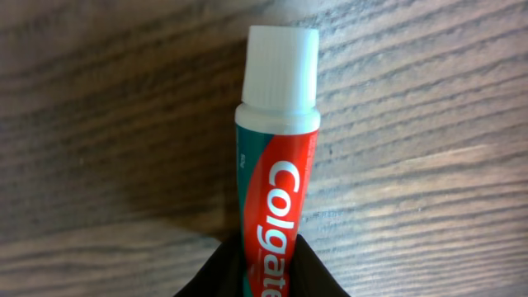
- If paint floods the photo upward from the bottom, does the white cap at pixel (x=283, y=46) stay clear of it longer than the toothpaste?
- Yes
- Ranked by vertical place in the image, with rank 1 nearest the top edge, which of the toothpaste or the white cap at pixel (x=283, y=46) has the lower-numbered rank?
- The white cap
